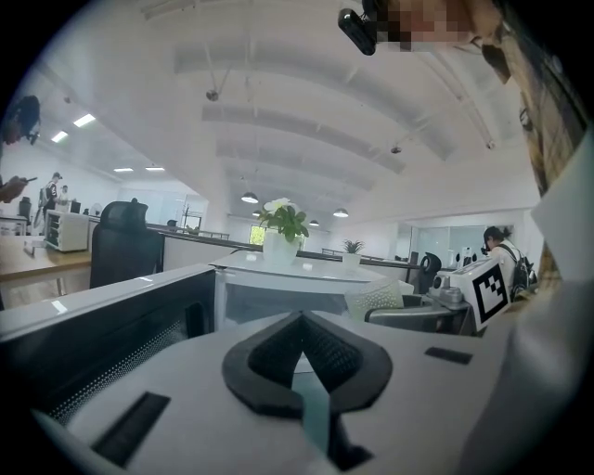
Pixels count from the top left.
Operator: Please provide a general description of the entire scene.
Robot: The photo is a wide-angle view of a bright indoor workspace with a high white ceiling, taken from behind a gripper with black jaws. Potted plants, office furniture and a black-and-white square marker are visible beyond the gripper. Several people are present around the room, including one close to the camera at the upper right.
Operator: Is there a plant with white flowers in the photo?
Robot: Yes, there is one.
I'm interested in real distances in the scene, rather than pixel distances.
Operator: Give an estimate of the distance between point (x=265, y=130) and point (x=393, y=188).
Robot: 3.98 metres
Operator: Is point (x=363, y=190) nearer to the point the photo was taken from than the spot seen at (x=278, y=288)? Reply YES or NO.
Robot: NO
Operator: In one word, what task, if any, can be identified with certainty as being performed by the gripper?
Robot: None
Operator: Tell me the distance between the spot seen at (x=278, y=288) and point (x=263, y=193).
Robot: 5.44 metres
